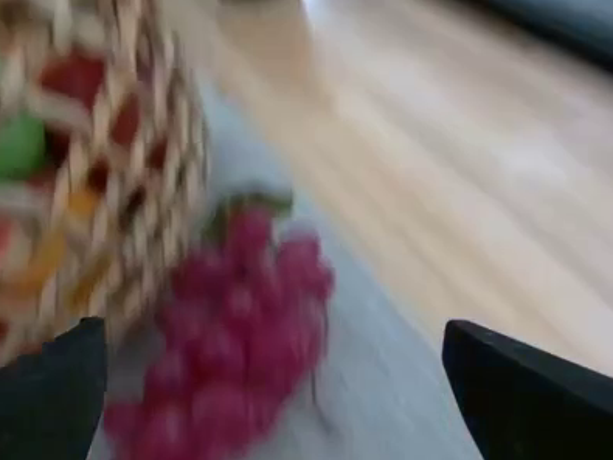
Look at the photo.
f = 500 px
Estimate the true distance between the spot at pixel <450, 115> and the spot at pixel <312, 53>. I need it in cm. Leave out the unit.
12.4
Work out how far the spot at pixel <450, 115> is from the camera's viewpoint. I need it in cm. Leave out the unit.
32.4
Compute the depth of the spot at pixel <472, 101> in camera coordinates. I need it in cm. Leave out the unit.
33.3
Of the spot at pixel <612, 439> and the spot at pixel <578, 170>, which one is farther from the camera?
spot at pixel <578, 170>
What's the depth to the spot at pixel <266, 404>, in cm? Leave out the unit.
17.2
Where along the depth axis is the spot at pixel <306, 6>, counting from the camera, in cm? Leave out the unit.
44.7
How far off is the spot at pixel <312, 53> from whoever took this picture, in cm? Leave out the unit.
38.9
